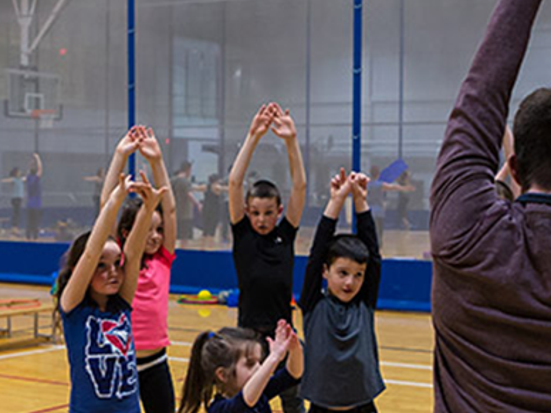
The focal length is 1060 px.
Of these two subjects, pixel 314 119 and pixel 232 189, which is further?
pixel 314 119

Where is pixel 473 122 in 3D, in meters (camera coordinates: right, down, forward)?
(0.30, -0.13, 1.62)

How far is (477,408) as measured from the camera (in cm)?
158

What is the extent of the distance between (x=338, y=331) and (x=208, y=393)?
2.18 ft

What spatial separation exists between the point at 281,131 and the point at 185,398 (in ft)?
4.33

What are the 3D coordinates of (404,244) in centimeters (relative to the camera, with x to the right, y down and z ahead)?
(142, 43, 1190)

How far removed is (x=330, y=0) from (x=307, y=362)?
955 cm

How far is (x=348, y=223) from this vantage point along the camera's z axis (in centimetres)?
1212

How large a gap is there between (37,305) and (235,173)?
5.56 meters

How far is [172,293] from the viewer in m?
12.7

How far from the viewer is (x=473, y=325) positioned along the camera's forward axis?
5.21 ft

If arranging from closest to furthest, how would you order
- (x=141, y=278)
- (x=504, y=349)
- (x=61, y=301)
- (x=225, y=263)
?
1. (x=504, y=349)
2. (x=61, y=301)
3. (x=141, y=278)
4. (x=225, y=263)

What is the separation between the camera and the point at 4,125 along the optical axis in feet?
48.4

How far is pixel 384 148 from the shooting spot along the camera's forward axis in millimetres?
12763

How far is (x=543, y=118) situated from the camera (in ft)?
5.24

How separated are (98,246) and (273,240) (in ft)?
4.56

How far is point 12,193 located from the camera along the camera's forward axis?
1454 cm

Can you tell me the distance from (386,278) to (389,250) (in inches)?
26.3

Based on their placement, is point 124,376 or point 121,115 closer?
point 124,376

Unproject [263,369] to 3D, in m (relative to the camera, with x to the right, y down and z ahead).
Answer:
(-0.03, 0.47, 3.02)

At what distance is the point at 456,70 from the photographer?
12510mm

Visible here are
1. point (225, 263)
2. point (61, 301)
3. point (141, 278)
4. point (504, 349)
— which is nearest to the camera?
point (504, 349)

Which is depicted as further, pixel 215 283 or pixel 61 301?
pixel 215 283
